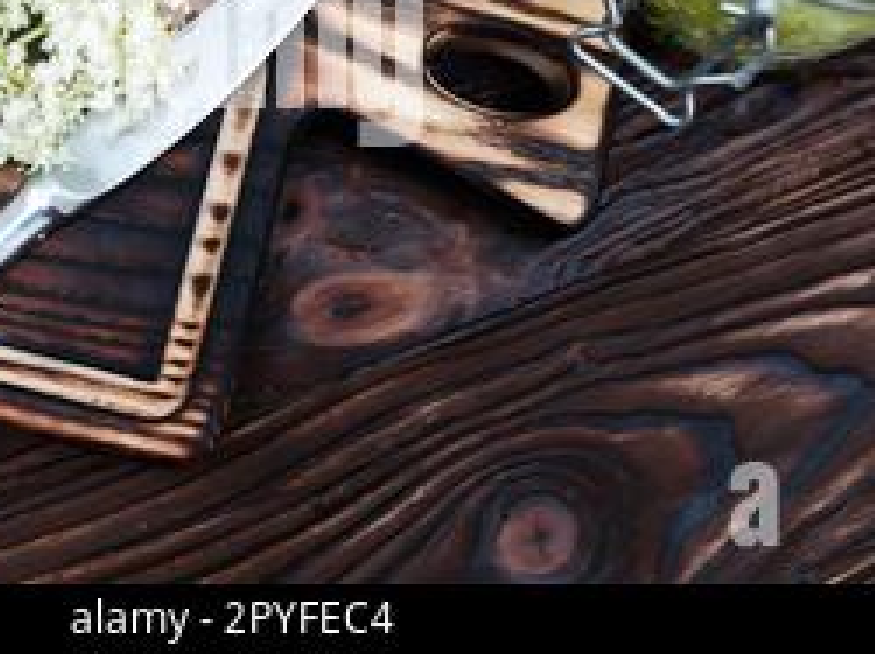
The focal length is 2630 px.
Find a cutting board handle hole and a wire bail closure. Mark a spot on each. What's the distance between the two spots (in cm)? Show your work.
Cutting board handle hole: pixel (502, 71), depth ≈ 63.0 cm
Wire bail closure: pixel (715, 61), depth ≈ 57.8 cm
Gap across the image ≈ 4.2 cm
Depth gap = 63.0 - 57.8 = 5.2 cm
Distance = √(gap across the image² + depth gap²) = √(4.2² + 5.2²) = 6.7 cm
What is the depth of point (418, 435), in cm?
61.9
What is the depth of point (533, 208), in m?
0.609
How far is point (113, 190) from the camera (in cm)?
60.4
